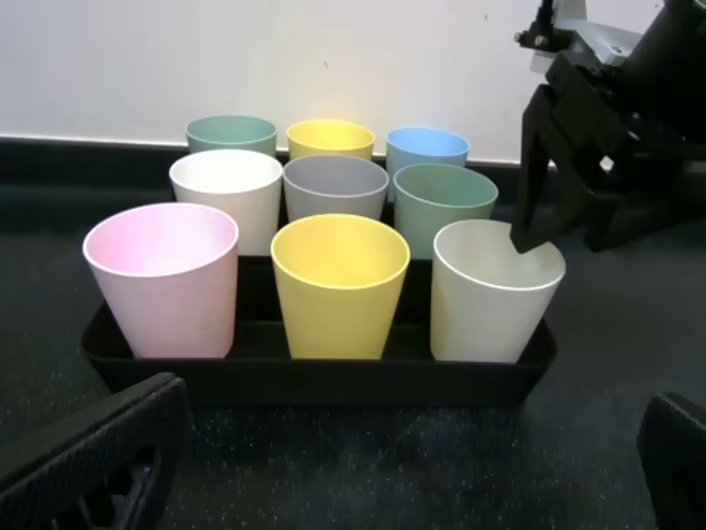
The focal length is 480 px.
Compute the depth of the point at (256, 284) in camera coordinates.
34.1 cm.
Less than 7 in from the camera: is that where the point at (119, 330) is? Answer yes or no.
No.
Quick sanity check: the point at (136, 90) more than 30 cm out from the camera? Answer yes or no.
Yes.
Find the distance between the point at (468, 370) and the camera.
26.7 cm.
